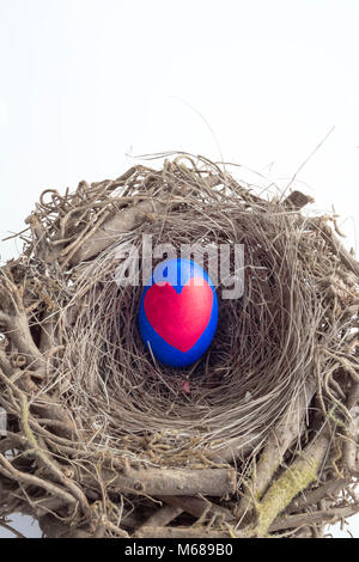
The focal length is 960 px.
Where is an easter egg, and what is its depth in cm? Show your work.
Pixel: (178, 312)
Edge pixels: (176, 366), (181, 258)
Size in pixels = √((181 − 176)² + (366 − 258)²) = 108 px
Actual size ≈ 5.7 cm
Distance from the camera = focal length × actual size ÷ size in pixels = 960 × 5.7 ÷ 108 = 50.7 cm
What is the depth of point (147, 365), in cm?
52.7
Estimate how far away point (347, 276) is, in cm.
49.5
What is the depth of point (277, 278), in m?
0.505
